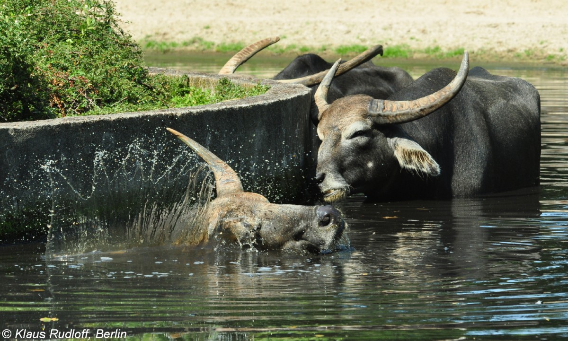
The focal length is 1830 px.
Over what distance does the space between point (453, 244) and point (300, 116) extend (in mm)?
3957

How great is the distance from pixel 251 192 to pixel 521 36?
164 feet

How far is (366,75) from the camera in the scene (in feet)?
83.0

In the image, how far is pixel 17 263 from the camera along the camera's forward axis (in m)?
12.9

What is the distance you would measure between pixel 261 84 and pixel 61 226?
6242 mm

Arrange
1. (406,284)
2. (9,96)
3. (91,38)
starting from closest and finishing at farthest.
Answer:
(406,284)
(9,96)
(91,38)

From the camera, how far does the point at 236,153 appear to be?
1620 centimetres

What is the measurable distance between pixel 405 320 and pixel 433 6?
65051 millimetres

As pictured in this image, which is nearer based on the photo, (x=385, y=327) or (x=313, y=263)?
(x=385, y=327)

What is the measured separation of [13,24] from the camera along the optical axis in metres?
16.1

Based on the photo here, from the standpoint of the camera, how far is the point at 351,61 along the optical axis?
843 inches

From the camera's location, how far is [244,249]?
13664 millimetres

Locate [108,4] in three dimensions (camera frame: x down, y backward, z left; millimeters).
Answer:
(-1792, -19719, 1897)

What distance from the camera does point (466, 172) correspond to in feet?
64.0

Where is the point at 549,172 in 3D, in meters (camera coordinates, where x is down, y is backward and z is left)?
(0.03, -22.36, -3.25)

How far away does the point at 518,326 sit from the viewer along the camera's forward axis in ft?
32.3

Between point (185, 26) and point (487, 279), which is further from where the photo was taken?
point (185, 26)

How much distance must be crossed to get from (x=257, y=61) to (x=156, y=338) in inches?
2158

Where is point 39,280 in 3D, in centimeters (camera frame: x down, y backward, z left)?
(73, -1211, 162)

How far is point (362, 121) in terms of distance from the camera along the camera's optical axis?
58.7 feet

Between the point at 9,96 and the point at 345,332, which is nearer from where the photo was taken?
the point at 345,332

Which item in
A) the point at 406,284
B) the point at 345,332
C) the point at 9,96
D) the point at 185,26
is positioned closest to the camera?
the point at 345,332

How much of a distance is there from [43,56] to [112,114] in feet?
12.0
